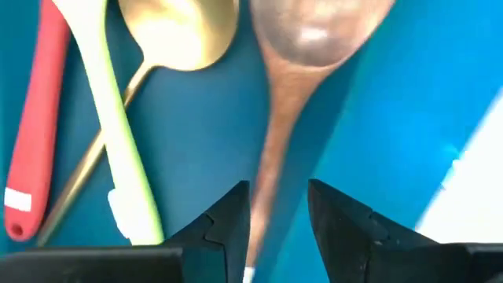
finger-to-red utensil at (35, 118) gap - 125 millimeters
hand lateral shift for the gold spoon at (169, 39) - left: 48 millimeters
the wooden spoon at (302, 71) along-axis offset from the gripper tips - 21 millimeters
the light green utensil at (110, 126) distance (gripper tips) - 81 millimeters
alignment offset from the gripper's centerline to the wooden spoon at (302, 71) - right: 12 millimeters, then up: 47 millimeters
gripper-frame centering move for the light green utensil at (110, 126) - left: 76 millimeters, then up: 23 millimeters
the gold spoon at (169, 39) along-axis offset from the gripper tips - 27 millimeters
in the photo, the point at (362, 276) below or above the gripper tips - below
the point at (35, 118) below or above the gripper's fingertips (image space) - above
